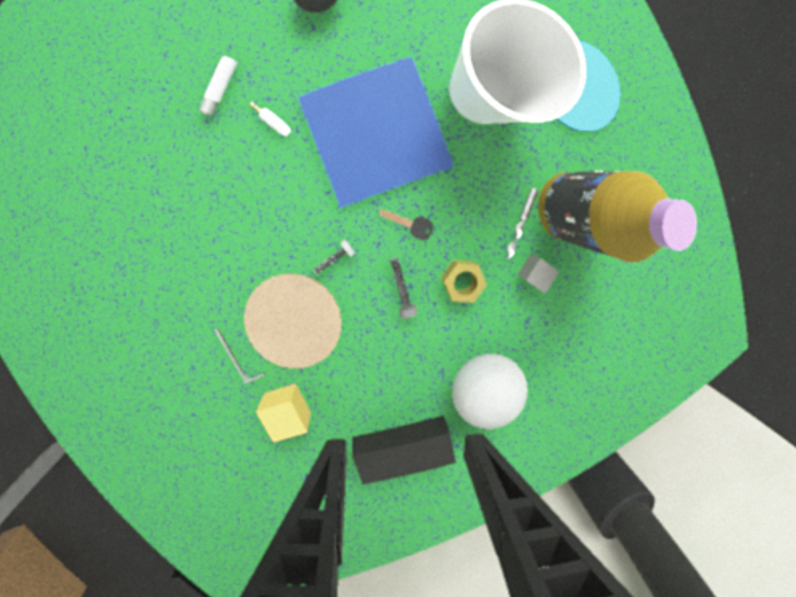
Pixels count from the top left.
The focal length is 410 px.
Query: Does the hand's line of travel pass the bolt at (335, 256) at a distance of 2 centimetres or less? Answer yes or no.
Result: No.
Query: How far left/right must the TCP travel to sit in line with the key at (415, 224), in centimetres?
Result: Right by 3 centimetres.
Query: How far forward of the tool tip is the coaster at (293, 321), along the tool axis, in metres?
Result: 0.25 metres.
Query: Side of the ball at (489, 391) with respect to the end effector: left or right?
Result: Right.
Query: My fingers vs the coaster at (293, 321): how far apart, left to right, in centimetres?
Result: Left by 7 centimetres.
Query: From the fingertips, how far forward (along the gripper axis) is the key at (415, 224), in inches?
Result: 10 inches.
